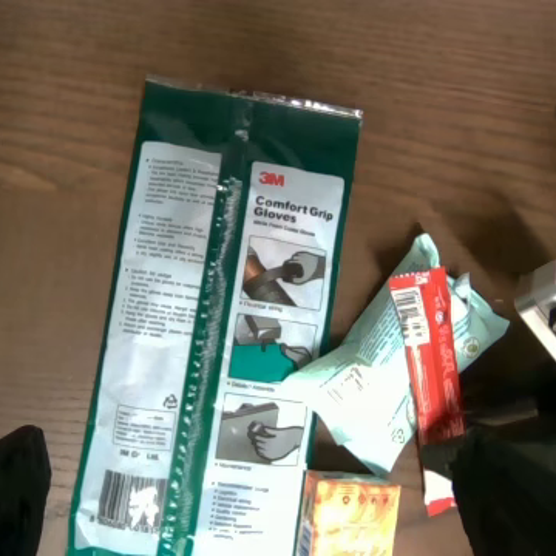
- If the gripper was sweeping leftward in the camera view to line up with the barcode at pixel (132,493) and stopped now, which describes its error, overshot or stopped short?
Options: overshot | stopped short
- stopped short
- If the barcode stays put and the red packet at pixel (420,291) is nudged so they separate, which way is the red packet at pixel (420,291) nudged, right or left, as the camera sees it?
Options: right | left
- right
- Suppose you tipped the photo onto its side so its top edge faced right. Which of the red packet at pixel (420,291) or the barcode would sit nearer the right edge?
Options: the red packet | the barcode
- the red packet
